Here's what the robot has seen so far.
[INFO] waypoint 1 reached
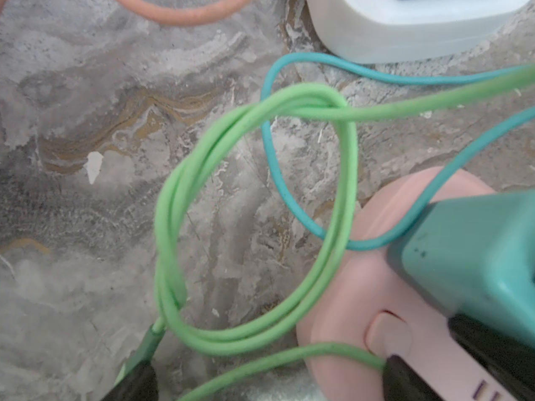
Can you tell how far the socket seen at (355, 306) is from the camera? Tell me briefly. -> Somewhere near 98 mm.
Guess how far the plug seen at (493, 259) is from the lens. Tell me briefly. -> Roughly 57 mm.
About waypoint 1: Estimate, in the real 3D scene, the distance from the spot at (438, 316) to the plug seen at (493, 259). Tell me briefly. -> Around 56 mm.
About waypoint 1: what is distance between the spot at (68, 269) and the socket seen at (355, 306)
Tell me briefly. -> Approximately 115 mm.
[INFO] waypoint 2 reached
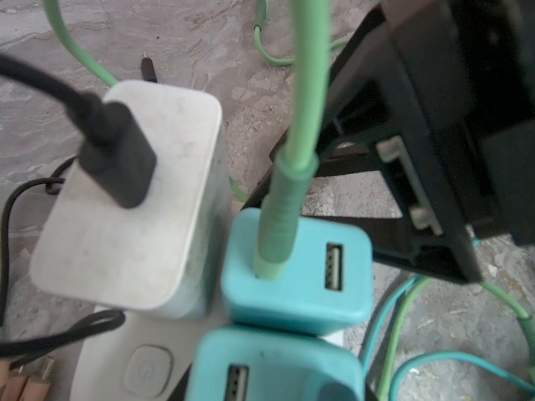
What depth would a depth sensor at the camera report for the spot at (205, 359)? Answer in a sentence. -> The depth is 63 mm.
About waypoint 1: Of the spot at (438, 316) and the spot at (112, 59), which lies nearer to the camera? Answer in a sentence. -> Pretty sure it's the spot at (438, 316).
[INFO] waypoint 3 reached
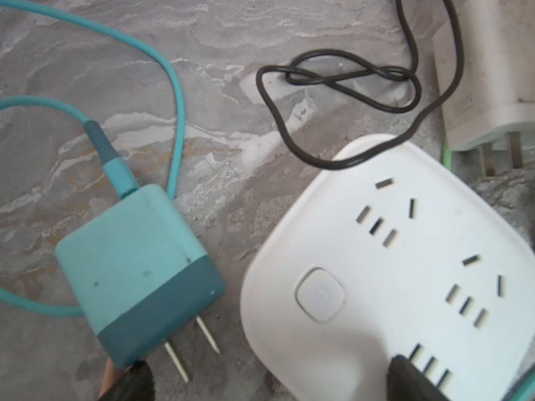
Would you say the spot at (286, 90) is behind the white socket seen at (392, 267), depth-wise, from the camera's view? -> Yes
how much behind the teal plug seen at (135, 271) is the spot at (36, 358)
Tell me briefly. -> Looks like 24 mm.
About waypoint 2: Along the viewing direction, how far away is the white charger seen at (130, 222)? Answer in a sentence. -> It's about 64 mm away.
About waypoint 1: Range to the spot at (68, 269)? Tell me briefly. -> Looks like 117 mm.
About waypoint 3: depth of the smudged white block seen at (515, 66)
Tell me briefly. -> Somewhere near 116 mm.
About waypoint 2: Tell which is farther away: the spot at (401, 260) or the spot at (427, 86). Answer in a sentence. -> I think the spot at (401, 260).
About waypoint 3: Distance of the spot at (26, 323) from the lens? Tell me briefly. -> Depth: 117 mm.
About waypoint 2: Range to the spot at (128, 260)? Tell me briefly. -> Roughly 61 mm.
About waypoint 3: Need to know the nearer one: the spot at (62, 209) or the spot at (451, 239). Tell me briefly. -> The spot at (451, 239), I think.
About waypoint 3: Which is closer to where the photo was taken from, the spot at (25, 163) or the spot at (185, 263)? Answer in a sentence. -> The spot at (185, 263) sits closer.
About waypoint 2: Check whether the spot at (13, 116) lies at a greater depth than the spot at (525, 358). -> Yes
